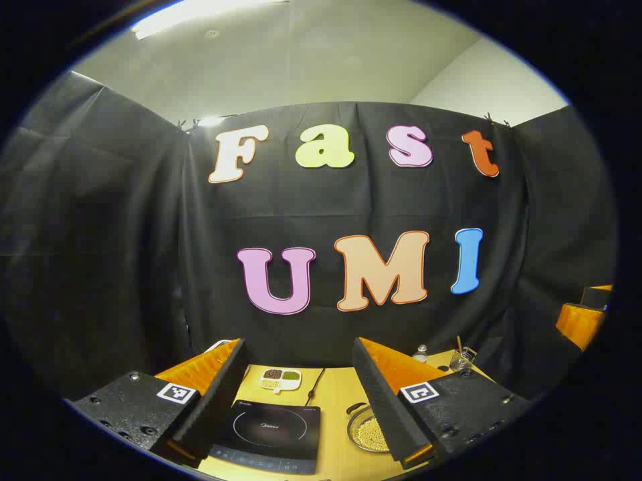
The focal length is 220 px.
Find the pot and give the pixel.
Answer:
(369, 433)

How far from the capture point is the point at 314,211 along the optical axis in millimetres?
692

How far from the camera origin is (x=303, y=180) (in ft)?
2.298

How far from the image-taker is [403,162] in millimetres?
706

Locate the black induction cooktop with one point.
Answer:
[269, 431]

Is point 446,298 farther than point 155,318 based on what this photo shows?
Yes

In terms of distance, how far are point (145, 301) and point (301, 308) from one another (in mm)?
562

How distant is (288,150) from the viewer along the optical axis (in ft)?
2.330

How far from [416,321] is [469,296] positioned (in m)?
0.258

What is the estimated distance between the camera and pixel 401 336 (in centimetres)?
70.6

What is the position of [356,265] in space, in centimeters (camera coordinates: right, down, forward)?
(11.7, 9.2, 68.3)

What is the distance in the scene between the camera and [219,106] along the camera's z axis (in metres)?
0.899

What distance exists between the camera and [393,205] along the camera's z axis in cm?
70.0

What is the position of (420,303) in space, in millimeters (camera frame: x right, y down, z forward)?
(376, 263, 706)

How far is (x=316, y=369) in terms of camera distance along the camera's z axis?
2.304ft

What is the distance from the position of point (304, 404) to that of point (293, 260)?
1.846 ft

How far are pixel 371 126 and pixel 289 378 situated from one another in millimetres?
1131

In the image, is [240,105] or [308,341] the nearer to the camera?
[308,341]

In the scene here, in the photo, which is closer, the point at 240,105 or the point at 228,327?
the point at 228,327

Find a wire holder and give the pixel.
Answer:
(461,359)
